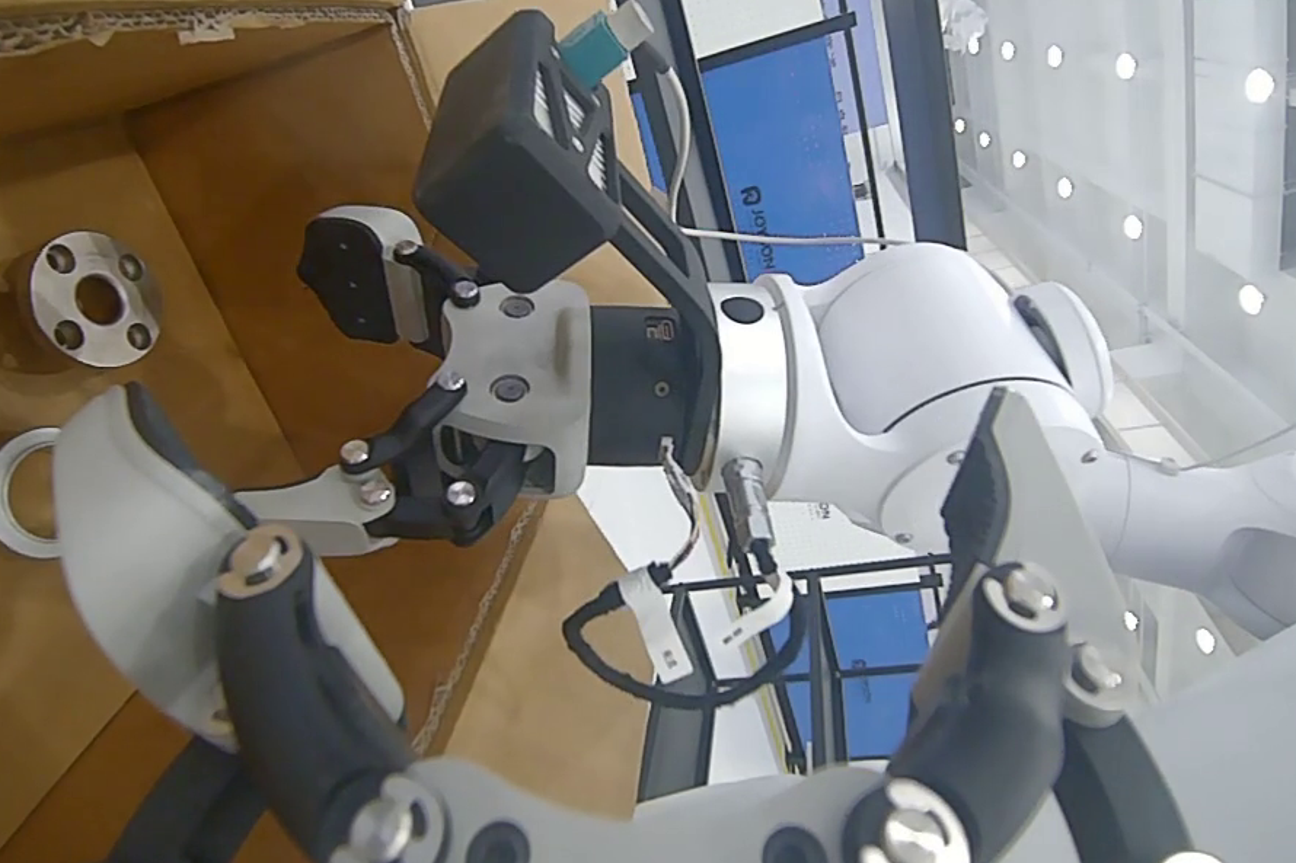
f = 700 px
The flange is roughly 47 millimeters across.
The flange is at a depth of 271 millimeters.
